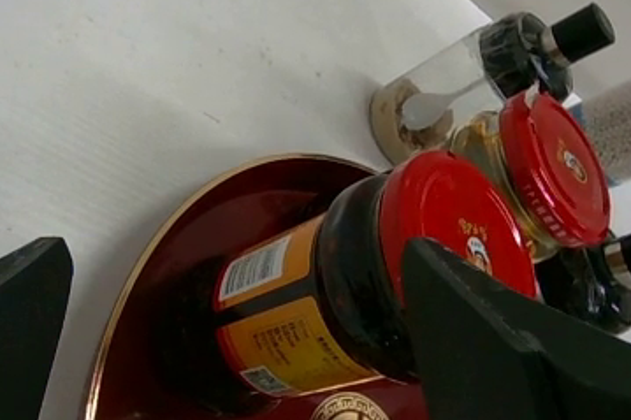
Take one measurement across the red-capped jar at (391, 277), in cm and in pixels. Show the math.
Actual size ~ 13.7 cm
Edges: (184, 389), (511, 214)
Apparent size = sqrt((511 - 184)**2 + (389 - 214)**2) = 371 px
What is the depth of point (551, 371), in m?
0.075
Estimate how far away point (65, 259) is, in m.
0.151
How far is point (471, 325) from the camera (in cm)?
10.0
